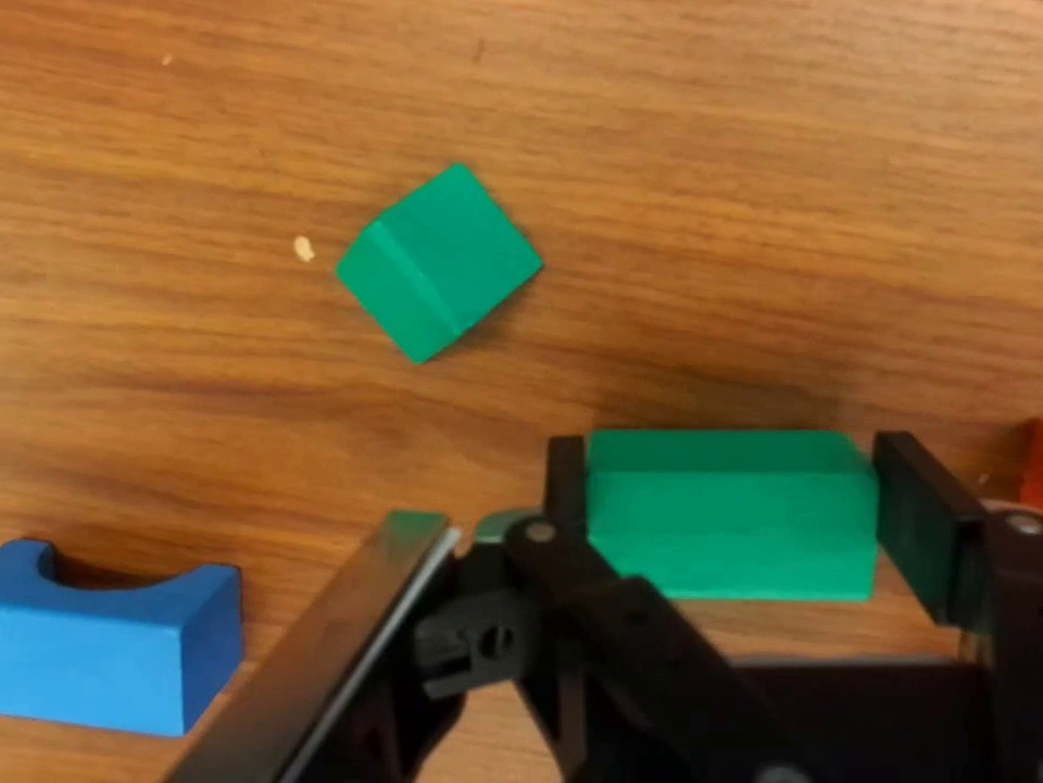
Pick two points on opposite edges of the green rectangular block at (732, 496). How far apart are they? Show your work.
True span ≈ 3.7 cm
Opposite edges: (732, 431), (732, 599)
Span in the image = 599 - 431 = 168 px
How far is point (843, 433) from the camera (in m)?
0.179
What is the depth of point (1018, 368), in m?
0.183
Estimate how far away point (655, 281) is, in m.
0.182
